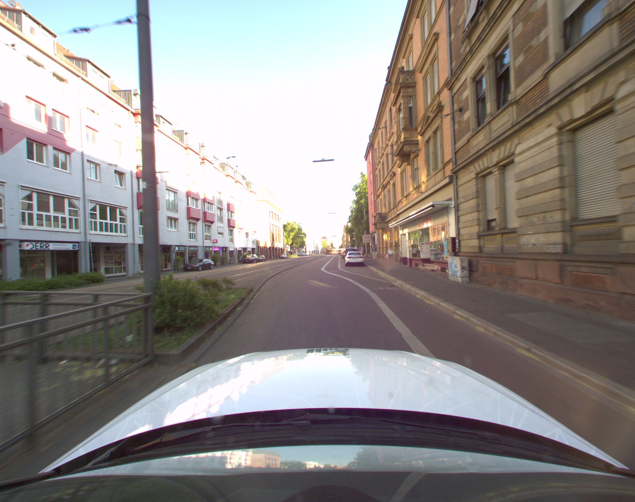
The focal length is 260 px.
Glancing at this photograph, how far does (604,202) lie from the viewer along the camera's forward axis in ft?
17.3

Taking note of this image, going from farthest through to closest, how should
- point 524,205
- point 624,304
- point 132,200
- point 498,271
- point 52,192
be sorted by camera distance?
point 132,200, point 52,192, point 498,271, point 524,205, point 624,304

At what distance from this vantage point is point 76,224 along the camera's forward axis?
20.3 metres

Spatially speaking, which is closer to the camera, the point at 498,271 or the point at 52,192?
the point at 498,271

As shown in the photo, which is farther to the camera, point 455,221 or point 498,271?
point 455,221

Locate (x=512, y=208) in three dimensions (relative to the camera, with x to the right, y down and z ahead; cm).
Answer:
(624, -133, 817)

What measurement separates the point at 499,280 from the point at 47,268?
29408mm

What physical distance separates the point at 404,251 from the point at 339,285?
1177 cm

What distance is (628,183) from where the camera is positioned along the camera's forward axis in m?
4.55

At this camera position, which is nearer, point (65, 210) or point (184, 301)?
point (184, 301)

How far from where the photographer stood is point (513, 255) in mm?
7572

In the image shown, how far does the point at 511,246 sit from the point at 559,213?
7.05 ft

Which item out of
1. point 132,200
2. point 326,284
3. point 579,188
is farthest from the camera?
point 132,200

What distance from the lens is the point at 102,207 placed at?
2376 cm

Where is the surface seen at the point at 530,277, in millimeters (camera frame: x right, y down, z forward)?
(5847, 729, 7011)

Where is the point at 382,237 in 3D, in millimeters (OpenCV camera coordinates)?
(7993, -1643, 31701)

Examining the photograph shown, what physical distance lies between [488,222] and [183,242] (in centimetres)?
3320

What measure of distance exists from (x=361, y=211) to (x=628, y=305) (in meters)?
45.3

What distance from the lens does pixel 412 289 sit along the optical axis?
9.71 meters

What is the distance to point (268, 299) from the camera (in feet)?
28.7

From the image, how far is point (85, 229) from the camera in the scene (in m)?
20.6

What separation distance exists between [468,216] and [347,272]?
32.7 ft

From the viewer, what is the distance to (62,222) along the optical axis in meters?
19.1
